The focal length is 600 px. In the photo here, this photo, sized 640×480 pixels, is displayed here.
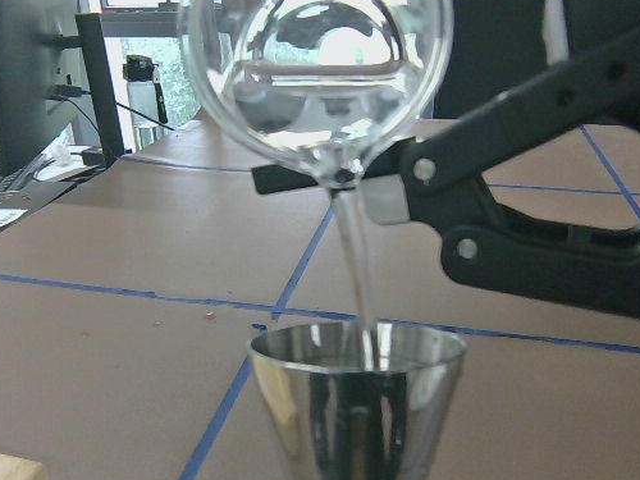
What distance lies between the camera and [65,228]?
2.504ft

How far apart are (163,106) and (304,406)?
1.23 m

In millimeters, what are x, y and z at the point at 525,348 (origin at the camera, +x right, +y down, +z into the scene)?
(178, 94, 518)

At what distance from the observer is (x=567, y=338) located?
53.1cm

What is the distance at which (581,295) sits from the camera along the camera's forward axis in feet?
0.53

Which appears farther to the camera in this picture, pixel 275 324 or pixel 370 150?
pixel 275 324

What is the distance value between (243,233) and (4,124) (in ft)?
1.28

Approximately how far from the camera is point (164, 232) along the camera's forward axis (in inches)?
29.62

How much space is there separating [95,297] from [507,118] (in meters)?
0.54

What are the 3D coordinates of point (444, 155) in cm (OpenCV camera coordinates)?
(3.5, -2.3, 16.6)

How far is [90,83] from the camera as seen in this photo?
1.05m

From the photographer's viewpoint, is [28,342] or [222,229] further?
[222,229]

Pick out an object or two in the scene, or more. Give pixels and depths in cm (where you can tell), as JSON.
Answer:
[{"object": "tilted glass beaker", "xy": [315, 56]}, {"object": "steel jigger", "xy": [357, 453], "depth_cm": 14.8}]

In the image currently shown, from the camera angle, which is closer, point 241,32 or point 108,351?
point 241,32

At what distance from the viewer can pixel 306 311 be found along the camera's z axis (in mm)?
578

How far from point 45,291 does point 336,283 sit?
0.30 metres

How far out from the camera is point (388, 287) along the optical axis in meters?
0.62

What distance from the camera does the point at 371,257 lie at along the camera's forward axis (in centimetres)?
67.8
